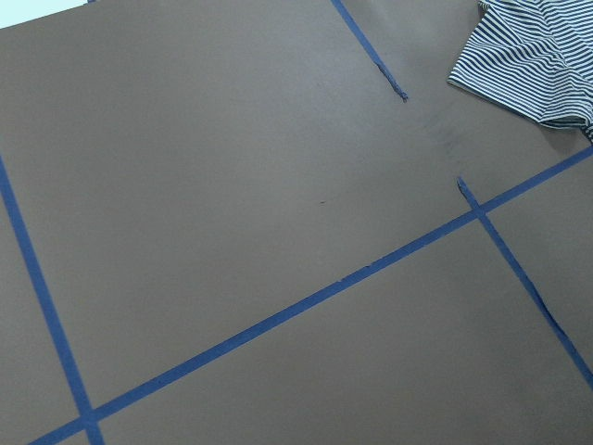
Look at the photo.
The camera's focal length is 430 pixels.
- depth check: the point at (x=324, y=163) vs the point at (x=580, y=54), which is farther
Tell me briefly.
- The more distant is the point at (x=580, y=54).
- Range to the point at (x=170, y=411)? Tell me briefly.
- Approximately 35.2 cm.
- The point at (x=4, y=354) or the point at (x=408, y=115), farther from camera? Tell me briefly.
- the point at (x=408, y=115)
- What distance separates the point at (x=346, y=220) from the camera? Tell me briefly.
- About 42.7 cm.
